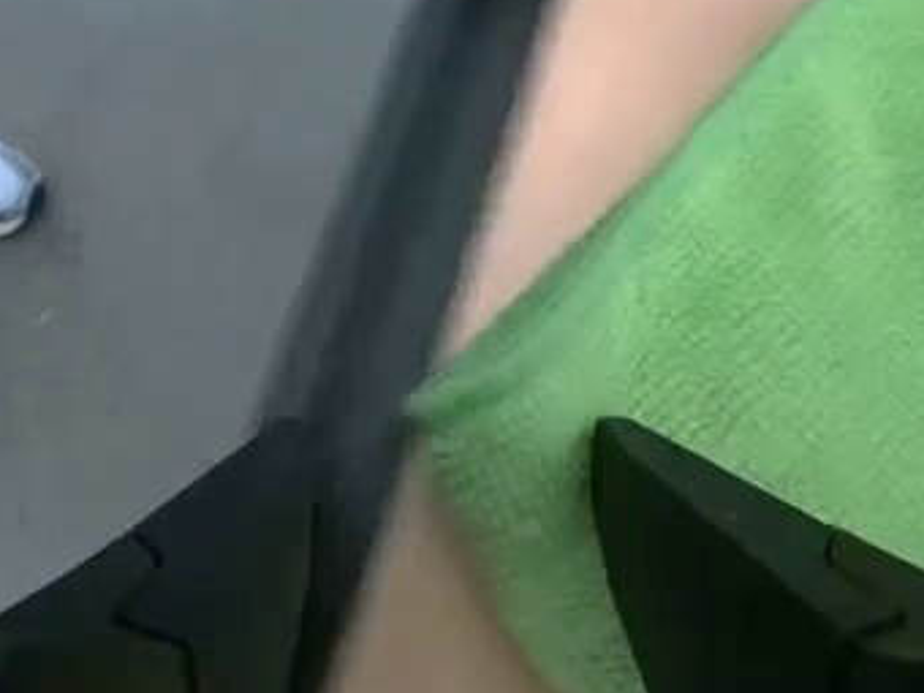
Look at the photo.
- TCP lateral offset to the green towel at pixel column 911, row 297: right by 6.3 cm
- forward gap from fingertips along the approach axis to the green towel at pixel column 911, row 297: 1.9 cm
